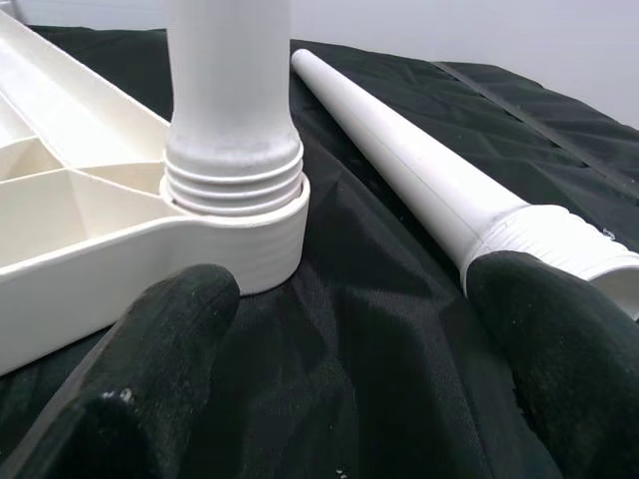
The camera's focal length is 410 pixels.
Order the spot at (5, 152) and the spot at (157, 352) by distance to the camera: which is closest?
The spot at (157, 352).
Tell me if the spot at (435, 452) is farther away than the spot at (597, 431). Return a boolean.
True
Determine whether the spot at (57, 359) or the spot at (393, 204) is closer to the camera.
The spot at (57, 359).
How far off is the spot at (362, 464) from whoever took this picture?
Approximately 4.1 in.
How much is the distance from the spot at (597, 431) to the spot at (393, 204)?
Approximately 6.5 in.
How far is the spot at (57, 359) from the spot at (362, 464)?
Approximately 3.8 in.
